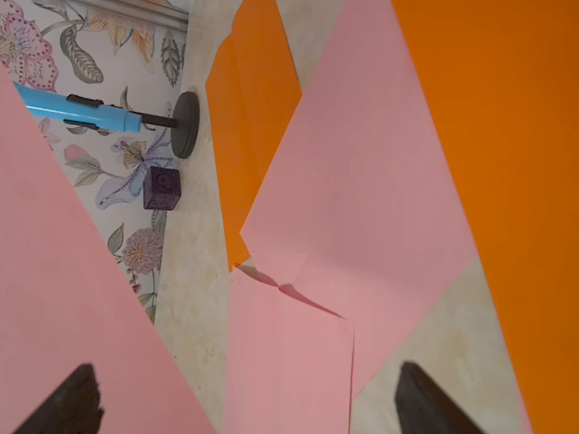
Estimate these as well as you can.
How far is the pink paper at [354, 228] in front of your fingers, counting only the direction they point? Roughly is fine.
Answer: Approximately 0.18 meters.
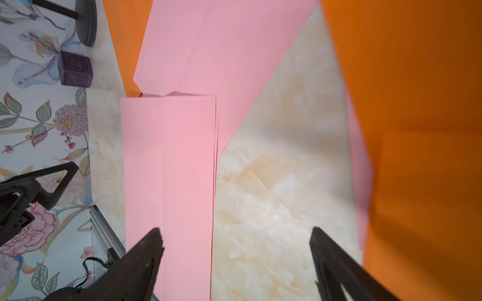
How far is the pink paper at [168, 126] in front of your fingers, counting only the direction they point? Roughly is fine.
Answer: Approximately 0.15 meters.
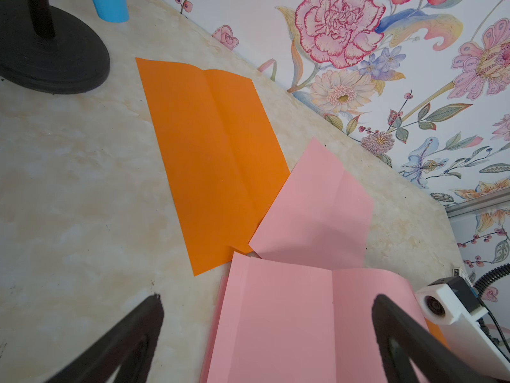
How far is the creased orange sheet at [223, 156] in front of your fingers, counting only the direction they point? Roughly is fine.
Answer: Approximately 0.25 meters.
